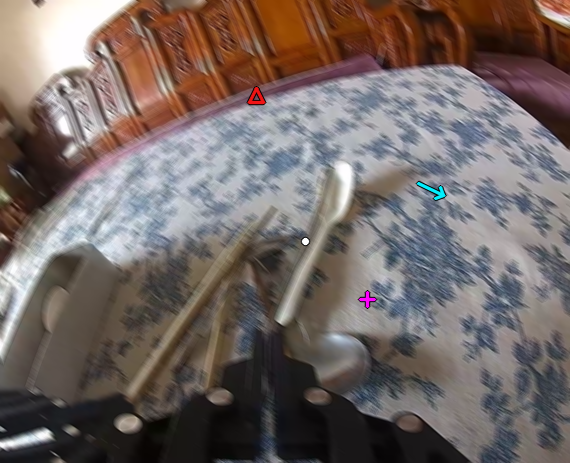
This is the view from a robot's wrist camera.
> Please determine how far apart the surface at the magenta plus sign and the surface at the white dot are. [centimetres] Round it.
about 7 centimetres
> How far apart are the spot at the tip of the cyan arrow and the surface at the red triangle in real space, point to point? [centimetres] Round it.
about 95 centimetres
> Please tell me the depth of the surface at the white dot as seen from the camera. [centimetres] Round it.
about 23 centimetres
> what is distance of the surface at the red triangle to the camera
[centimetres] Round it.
about 101 centimetres
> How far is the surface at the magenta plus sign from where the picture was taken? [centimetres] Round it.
about 18 centimetres
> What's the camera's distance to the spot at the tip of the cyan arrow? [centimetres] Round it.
about 22 centimetres
